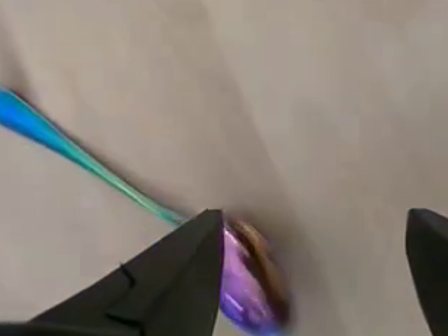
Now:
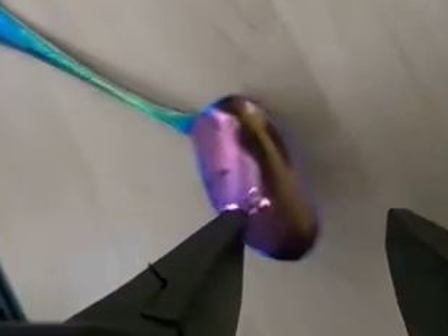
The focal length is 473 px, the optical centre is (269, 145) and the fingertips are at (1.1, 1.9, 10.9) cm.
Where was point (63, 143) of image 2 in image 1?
[72, 226]
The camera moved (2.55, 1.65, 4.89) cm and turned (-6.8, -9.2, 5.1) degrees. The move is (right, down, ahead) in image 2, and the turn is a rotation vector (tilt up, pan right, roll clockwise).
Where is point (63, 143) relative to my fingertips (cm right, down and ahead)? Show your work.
Same point in image 1: (72, 226)
Lens distortion: small
Corrected for the turn = (72, 226) rotated by (6.8, 9.2, -5.1) degrees = (163, 179)
Disparity in x = 163 - 63 = 100 px
Pixels from centre = 163 - 269 = -106 px
Depth = (focal length · move right - pixels from centre · move ahead) / disparity = (473 · 2.55 - (-106) · 4.89) / 100 = (1206.15 - (-518.34)) / 100 = 1724.49 / 100 = 17.2 cm
Right of the camera = (x - centre x) · depth / focal length = (63 - 269) · 17.2 / 473 = -7.5 cm
Down from the camera = (y - centre y) · depth / focal length = (143 - 145) · 17.2 / 473 = -0.1 cm
From the fingertips = (right, down, depth) - fingertips = (-7.5, -0.1, 17.2) - (1.1, 1.9, 10.9) = (-8.6, -2.0, 6.3) cm
Would the fingertips close on that exact spot? no
